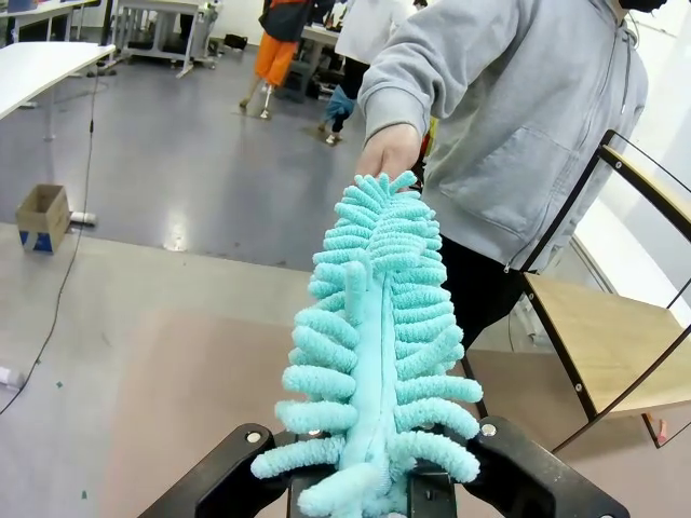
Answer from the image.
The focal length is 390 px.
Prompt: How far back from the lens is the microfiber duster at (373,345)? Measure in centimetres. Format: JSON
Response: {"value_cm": 12.2}

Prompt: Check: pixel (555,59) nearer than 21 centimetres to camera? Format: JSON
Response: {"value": false}

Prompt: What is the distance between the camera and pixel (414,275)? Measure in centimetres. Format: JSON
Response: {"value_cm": 15.7}

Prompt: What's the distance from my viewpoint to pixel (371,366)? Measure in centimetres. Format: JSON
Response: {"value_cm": 11.3}

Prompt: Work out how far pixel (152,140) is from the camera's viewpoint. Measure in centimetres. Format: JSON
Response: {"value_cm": 254.7}

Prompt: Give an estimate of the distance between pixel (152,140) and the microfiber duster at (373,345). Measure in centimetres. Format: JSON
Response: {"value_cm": 296.5}

